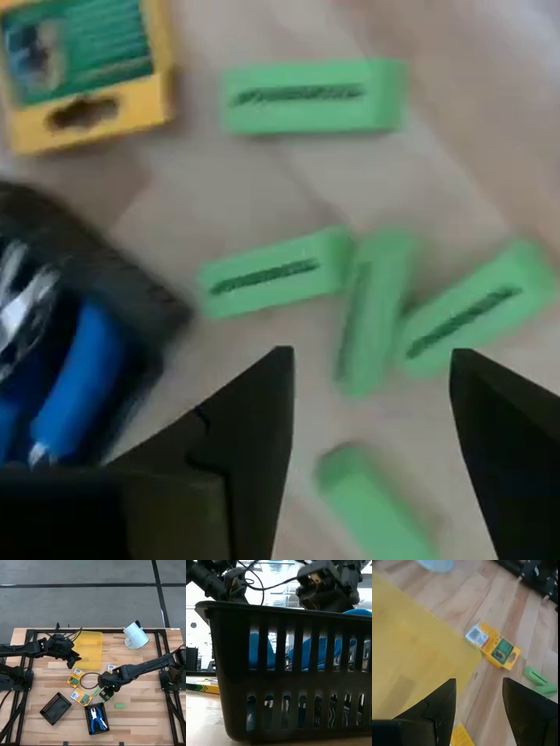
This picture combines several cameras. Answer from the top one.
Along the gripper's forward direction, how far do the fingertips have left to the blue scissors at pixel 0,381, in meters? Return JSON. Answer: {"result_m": 0.066}
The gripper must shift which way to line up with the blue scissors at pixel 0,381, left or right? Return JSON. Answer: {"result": "left"}
